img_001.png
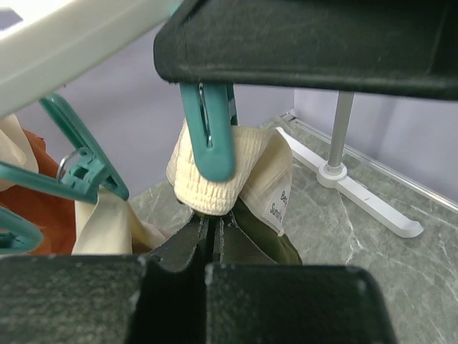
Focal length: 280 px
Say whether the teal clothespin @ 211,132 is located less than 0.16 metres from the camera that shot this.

Yes

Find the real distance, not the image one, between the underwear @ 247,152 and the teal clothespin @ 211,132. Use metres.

0.022

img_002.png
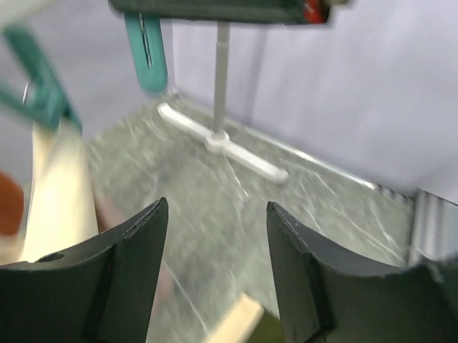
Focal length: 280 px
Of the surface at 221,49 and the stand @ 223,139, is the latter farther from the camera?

Yes

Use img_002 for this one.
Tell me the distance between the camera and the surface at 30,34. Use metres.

0.112

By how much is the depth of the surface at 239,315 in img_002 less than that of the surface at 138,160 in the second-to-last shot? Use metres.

0.152

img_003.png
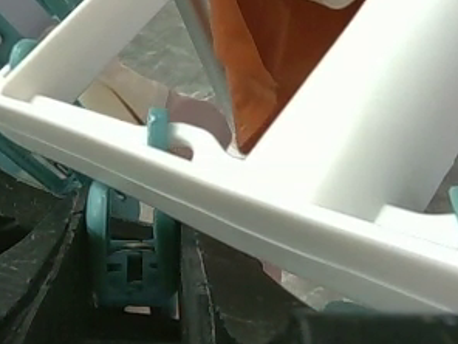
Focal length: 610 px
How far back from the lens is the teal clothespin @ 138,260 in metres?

0.130

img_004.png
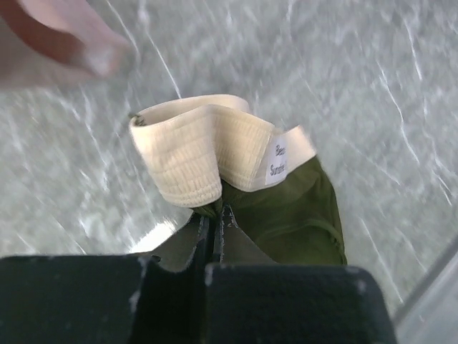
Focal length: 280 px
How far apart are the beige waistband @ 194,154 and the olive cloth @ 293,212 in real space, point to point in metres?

0.194

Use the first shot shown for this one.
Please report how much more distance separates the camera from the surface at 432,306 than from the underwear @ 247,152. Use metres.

0.285

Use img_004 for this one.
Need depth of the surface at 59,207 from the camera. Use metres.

0.294

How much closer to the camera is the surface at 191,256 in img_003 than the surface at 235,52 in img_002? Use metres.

0.572

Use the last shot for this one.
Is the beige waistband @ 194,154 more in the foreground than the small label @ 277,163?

Yes

